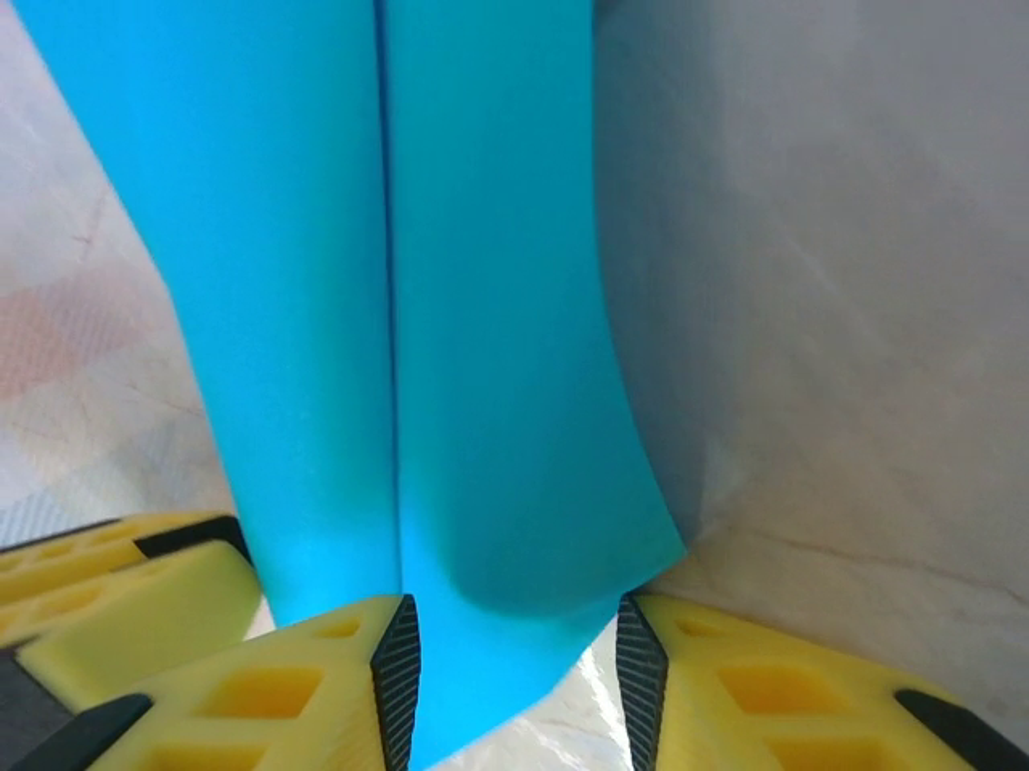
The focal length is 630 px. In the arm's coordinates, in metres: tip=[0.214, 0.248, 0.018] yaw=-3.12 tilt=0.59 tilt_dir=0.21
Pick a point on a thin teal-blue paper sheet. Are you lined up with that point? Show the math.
Thin teal-blue paper sheet: at (351, 180)
Spot straight below the gripper: (538, 598)
Gap right in the picture ≈ -0.031 m
Gap up in the picture ≈ 0.059 m
Picture right, in the arm's axes = (cos(yaw), sin(yaw)) = (cos(-3.12), sin(-3.12)) = (-1.000, -0.022)
Picture up, in the arm's axes = (-sin(yaw), cos(yaw)) = (0.022, -1.000)
Move = gap right * picture right + gap up * picture up = -0.031 * (-1.000, -0.022) + 0.059 * (0.022, -1.000) = (0.032, -0.058) m
Target = tip + move = (0.214, 0.248) + (0.032, -0.058) = (0.246, 0.190) m
Distance to move = sqrt(0.032^2 + (-0.058)^2) = 0.066 m
Lined up (within 0.02 m)? 0.066 >= 0.02, so no
